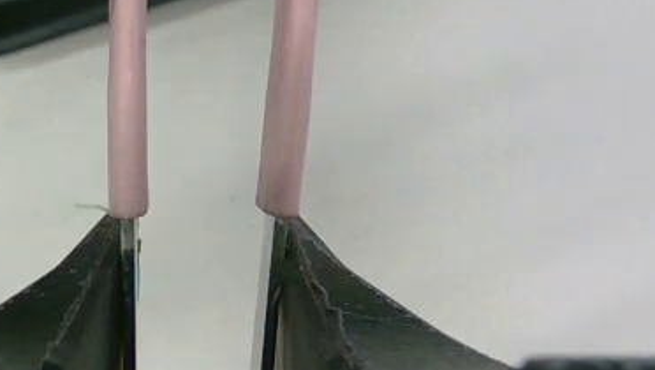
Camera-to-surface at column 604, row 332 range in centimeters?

36.3 centimeters.

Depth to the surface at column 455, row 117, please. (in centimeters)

31.1 centimeters.

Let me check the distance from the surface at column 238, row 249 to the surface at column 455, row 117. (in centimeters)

10.0 centimeters.

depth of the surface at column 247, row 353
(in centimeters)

30.1 centimeters.

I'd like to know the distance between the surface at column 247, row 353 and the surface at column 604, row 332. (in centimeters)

16.4 centimeters.

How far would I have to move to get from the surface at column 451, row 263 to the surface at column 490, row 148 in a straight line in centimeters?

4.9 centimeters.

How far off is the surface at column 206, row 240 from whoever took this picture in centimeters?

28.4 centimeters.

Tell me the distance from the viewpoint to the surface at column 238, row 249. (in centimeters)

28.9 centimeters.

